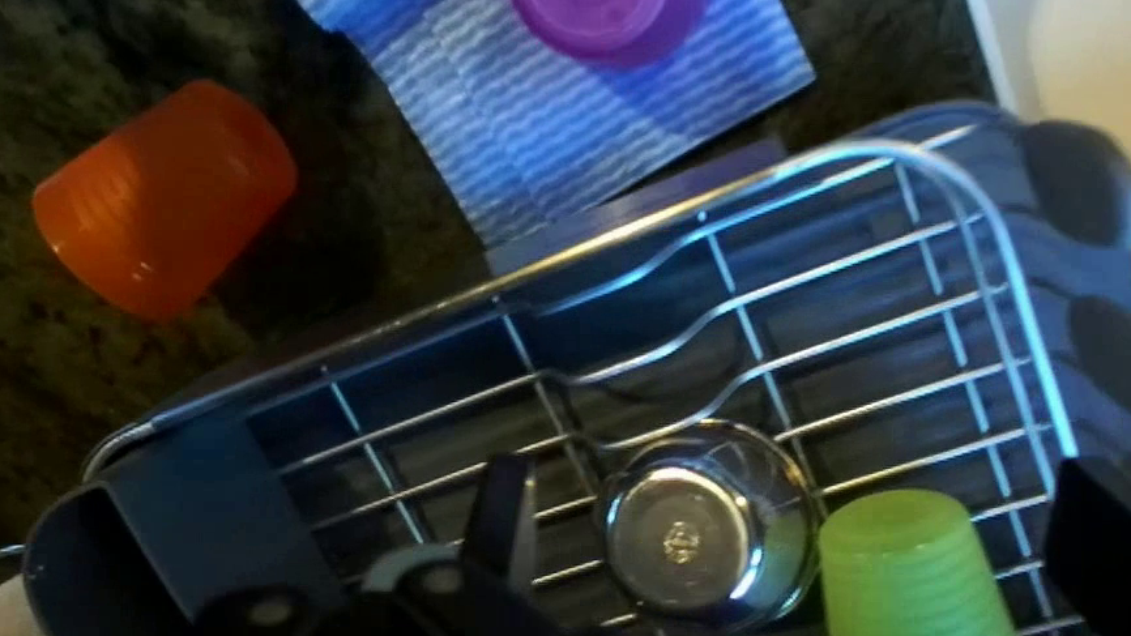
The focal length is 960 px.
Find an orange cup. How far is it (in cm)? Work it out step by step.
Position in the image: (171, 197)
Edges: (74, 276), (274, 127)
Apparent size = sqrt((274 - 74)^2 + (276 - 127)^2) = 249 px
Actual size ≈ 10.1 cm
Depth = focal length * actual size / apparent size = 960 * 10.1 / 249 = 38.9 cm
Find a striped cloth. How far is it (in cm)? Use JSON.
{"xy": [547, 114], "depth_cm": 40.3}
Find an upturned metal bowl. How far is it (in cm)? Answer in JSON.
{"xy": [684, 537], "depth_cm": 34.3}
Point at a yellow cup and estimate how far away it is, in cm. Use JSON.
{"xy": [922, 602], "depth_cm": 34.3}
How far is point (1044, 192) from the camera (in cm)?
30.0
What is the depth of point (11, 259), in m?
0.471
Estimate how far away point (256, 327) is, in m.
0.466
